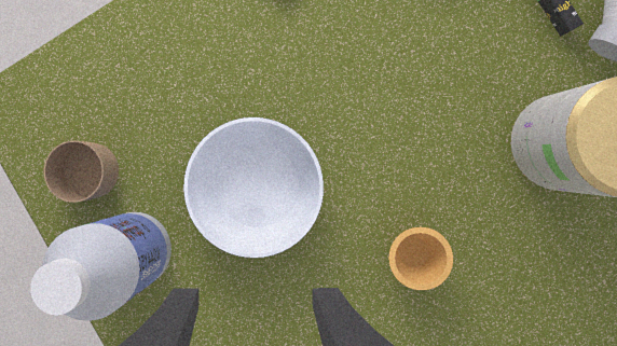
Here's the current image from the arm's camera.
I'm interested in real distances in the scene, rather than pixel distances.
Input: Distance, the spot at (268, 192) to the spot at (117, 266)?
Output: 14.8 cm
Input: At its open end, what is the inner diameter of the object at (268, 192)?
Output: 9.9 cm
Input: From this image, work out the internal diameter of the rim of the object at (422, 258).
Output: 3.7 cm
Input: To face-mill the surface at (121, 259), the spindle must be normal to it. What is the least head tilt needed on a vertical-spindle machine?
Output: 61 degrees
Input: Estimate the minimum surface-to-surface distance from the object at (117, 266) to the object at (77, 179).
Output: 2.0 cm
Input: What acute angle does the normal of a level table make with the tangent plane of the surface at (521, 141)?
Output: 0 degrees
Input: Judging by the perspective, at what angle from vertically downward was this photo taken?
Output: 1 degree
